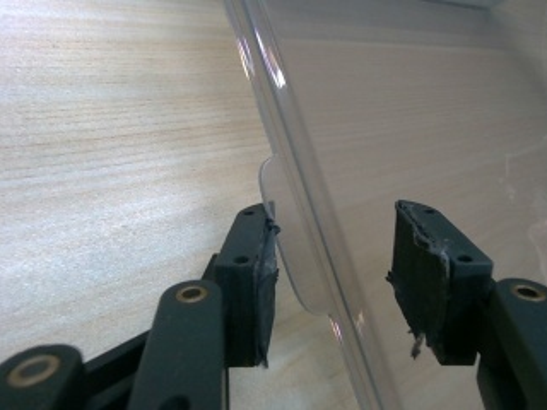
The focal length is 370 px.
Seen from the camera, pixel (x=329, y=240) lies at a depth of 12 cm.
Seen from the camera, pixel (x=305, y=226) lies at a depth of 12 cm.
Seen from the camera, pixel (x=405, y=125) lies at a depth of 18 cm.
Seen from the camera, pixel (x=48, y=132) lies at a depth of 11 cm.
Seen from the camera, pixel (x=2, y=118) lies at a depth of 11 cm.
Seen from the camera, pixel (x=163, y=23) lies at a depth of 14 cm.
